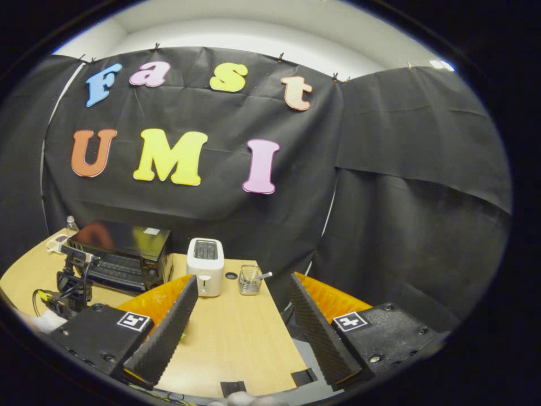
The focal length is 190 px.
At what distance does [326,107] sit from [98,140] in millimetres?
1318

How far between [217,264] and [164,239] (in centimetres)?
20.7

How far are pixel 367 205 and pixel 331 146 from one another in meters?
0.436

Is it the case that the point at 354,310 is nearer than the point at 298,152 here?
Yes

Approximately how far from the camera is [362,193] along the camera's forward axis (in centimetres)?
81.7

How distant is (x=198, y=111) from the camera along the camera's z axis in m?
0.759

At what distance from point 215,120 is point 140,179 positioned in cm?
50.9

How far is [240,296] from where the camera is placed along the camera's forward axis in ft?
1.887

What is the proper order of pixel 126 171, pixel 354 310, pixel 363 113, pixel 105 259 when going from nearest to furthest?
pixel 354 310, pixel 105 259, pixel 126 171, pixel 363 113

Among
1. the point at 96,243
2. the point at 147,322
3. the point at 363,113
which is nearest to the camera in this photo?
the point at 147,322

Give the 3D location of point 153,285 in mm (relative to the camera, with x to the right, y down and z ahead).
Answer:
(-337, 281, 403)

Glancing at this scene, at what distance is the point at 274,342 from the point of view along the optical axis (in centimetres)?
37.5

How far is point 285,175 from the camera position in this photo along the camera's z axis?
94.5 cm

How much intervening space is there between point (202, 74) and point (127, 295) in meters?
1.226

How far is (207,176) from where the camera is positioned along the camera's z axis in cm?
83.2

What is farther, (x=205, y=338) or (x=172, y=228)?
(x=172, y=228)

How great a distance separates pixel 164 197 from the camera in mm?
780

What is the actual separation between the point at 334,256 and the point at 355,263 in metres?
0.165

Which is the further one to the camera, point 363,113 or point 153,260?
point 363,113

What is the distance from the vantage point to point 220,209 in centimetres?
86.2

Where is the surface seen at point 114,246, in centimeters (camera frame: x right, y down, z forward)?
(-45.1, 14.8, 36.9)

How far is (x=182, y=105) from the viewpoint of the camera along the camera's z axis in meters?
0.722

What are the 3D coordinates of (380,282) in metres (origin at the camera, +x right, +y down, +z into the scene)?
(0.497, 0.372, 0.608)
